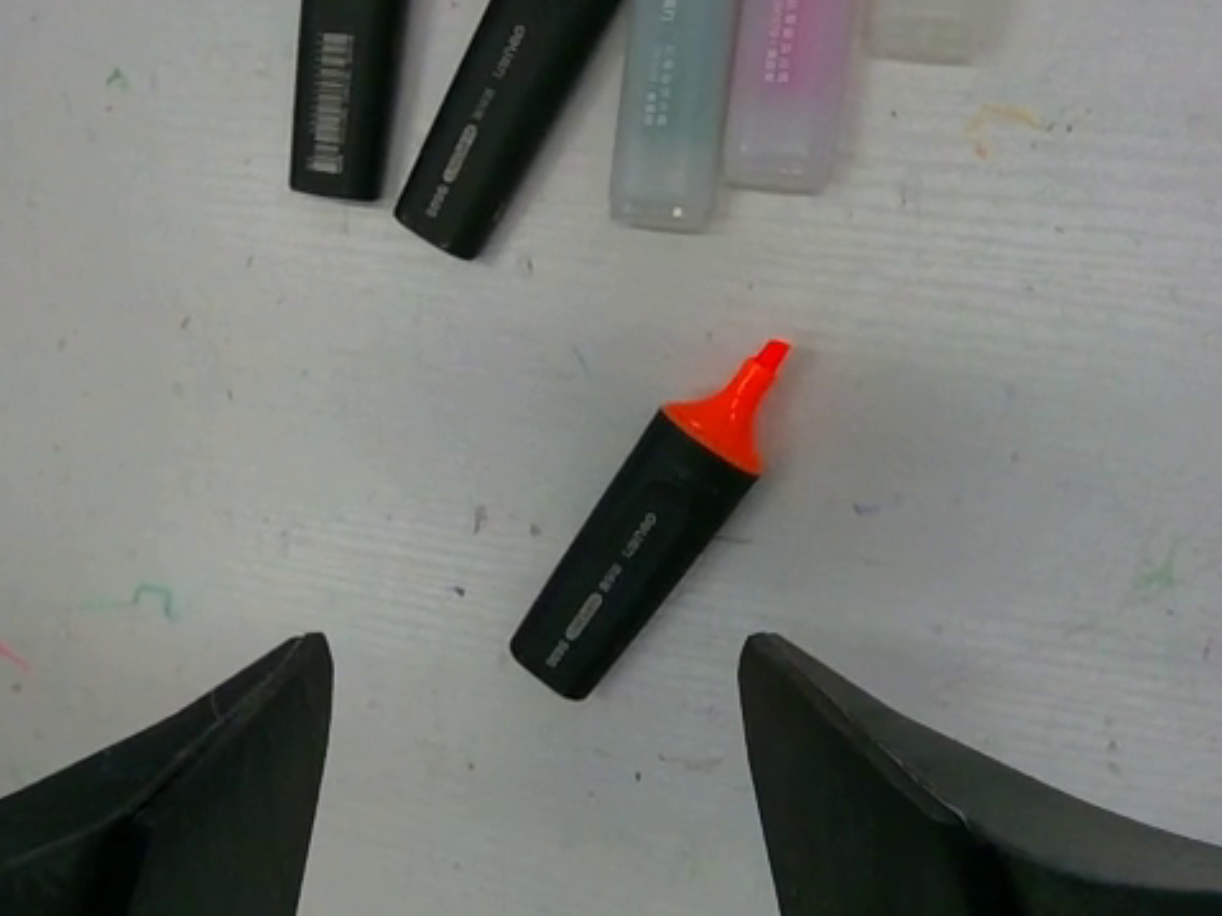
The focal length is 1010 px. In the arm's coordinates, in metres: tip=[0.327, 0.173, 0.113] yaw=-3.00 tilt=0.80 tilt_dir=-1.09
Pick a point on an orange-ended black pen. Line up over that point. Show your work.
Orange-ended black pen: pixel (690, 470)
Where the gripper would land: (657, 518)
Offset right in the image ~ 0.008 m
Offset up in the image ~ 0.012 m
Image right, in the arm's axes = (cos(yaw), sin(yaw)) = (cos(-3.00), sin(-3.00)) = (-0.990, -0.141)
Image up, in the arm's axes = (-sin(yaw), cos(yaw)) = (0.141, -0.990)
Move = offset right * image right + offset up * image up = 0.008 * (-0.990, -0.141) + 0.012 * (0.141, -0.990) = (-0.006, -0.013) m
New position = tip + move = (0.327, 0.173) + (-0.006, -0.013) = (0.321, 0.160) m
Length of the move = sqrt((-0.006)**2 + (-0.013)**2) = 0.014 m
Already lined up (within 0.02 m)? 0.014 < 0.02, so yes
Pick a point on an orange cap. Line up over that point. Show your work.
Orange cap: pixel (718, 422)
Where the gripper would land: (657, 518)
Offset right in the image ~ 0.013 m
Offset up in the image ~ 0.022 m
Image right, in the arm's axes = (cos(yaw), sin(yaw)) = (cos(-3.00), sin(-3.00)) = (-0.990, -0.141)
Image up, in the arm's axes = (-sin(yaw), cos(yaw)) = (0.141, -0.990)
Move = offset right * image right + offset up * image up = 0.013 * (-0.990, -0.141) + 0.022 * (0.141, -0.990) = (-0.010, -0.024) m
New position = tip + move = (0.327, 0.173) + (-0.010, -0.024) = (0.317, 0.149) m
Length of the move = sqrt((-0.010)**2 + (-0.024)**2) = 0.026 m
Already lined up (within 0.02 m)? 0.026 >= 0.02, so no
